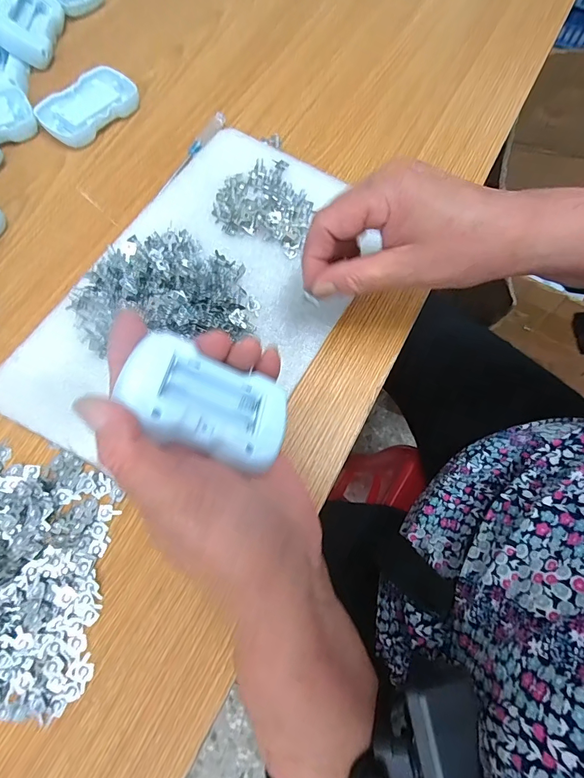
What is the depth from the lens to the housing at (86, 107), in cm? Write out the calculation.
Opposite edges: (49, 134), (129, 78)
Actual span across the line of sight ≈ 9.0 cm
Apparent span = √((129 - 49)² + (134 - 78)²) = 98 px
Focal length ≈ 390 px
Depth = focal length × actual span / apparent span = 390 × 9.0 / 98 = 35.8 cm
